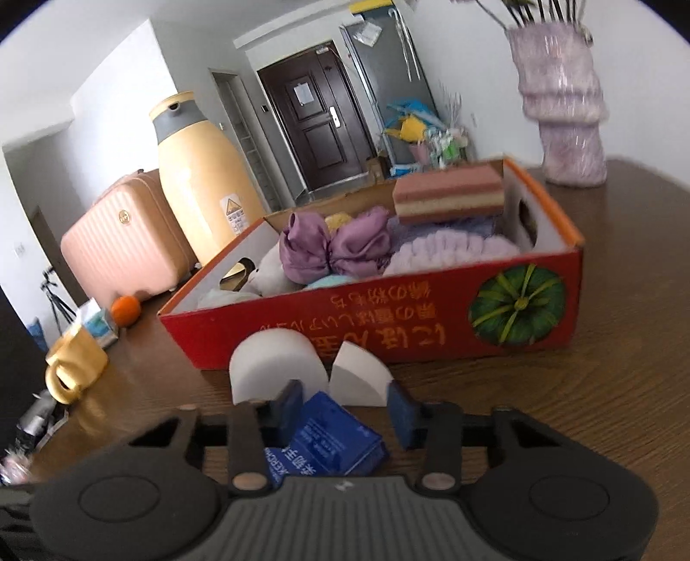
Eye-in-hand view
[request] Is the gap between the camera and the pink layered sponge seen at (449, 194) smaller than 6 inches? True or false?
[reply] false
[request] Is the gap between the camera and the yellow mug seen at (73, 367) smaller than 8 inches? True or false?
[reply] false
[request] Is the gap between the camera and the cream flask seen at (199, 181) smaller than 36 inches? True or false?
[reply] true
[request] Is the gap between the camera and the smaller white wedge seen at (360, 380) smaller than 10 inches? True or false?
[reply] true
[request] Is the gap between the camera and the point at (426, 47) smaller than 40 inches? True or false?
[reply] false
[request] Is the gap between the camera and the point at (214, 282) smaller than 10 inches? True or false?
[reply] false
